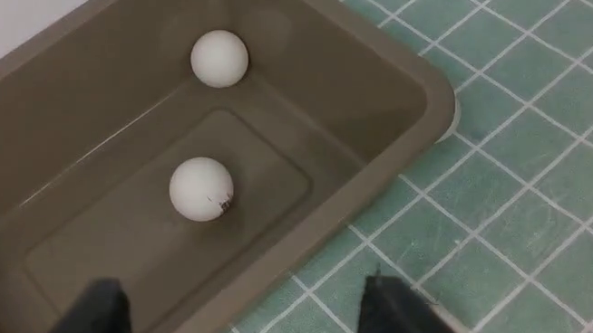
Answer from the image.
Query: How much distance lies between the surface at (9, 280) and the surface at (289, 174), point to point? Answer in a sentence.
Result: A straight line from the surface at (9, 280) to the surface at (289, 174) would be 0.190 m long.
Query: How much distance lies between the surface at (257, 106) and the surface at (382, 233), point to point? Answer in a sentence.
Result: A straight line from the surface at (257, 106) to the surface at (382, 233) would be 0.131 m long.
Query: How much distance lies between the surface at (290, 207) and the surface at (323, 228), point to point? Answer in a sentence.
Result: A straight line from the surface at (290, 207) to the surface at (323, 228) would be 0.113 m long.
Query: Is the distance from the camera to the surface at (290, 207) smaller than the distance from the camera to the surface at (405, 294)? Return a boolean.
Result: false
Query: Does the surface at (257, 106) or the surface at (323, 228) sit farther from the camera? Answer in a sentence.
Result: Measured from the camera, the farther of the surface at (257, 106) and the surface at (323, 228) is the surface at (257, 106).
